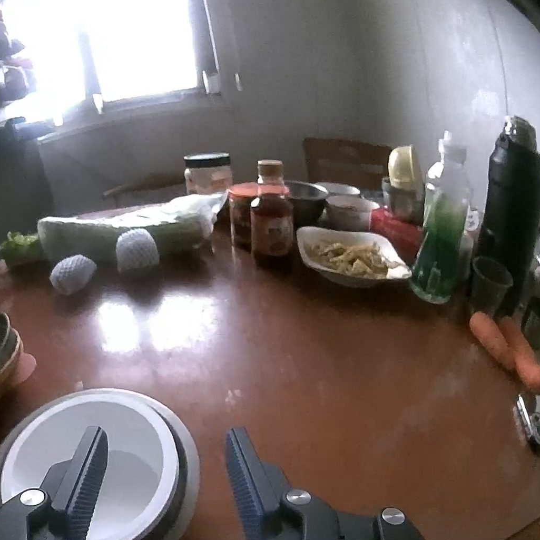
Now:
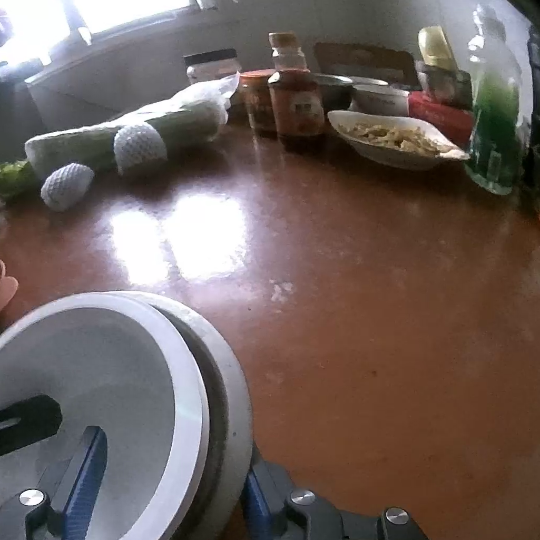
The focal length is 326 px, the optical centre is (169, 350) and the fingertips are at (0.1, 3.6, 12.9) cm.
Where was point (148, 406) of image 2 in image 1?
[137, 465]
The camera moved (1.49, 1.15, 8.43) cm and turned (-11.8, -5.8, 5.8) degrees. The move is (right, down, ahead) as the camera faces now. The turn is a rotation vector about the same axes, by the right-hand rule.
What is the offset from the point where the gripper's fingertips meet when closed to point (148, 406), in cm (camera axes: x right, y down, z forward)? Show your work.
In image 1: (137, 465)
Lens distortion: small
Without the rotation = (137, 465) rotated by (11.8, 5.8, -5.8) degrees = (179, 394)
Shift in x = 179 − 148 = 31 px
Pixels from centre = 179 − 169 = 10 px
Depth = (focal length × move right − pixels from centre × move ahead) ÷ shift = (326 × 1.49 − 10 × 8.43) ÷ 31 = (485.74 − 84.3) ÷ 31 = 401.44 ÷ 31 = 12.9 cm
Right of the camera = (x − centre x) × depth ÷ focal length = (148 − 169) × 12.9 ÷ 326 = -0.8 cm
Down from the camera = (y − centre y) × depth ÷ focal length = (406 − 350) × 12.9 ÷ 326 = 2.2 cm
From the fingertips = (right, down, depth) − fingertips = (-0.8, 2.2, 12.9) − (0.1, 3.6, 12.9) = (-0.9, -1.4, 0.0) cm
Between the fingers? maybe
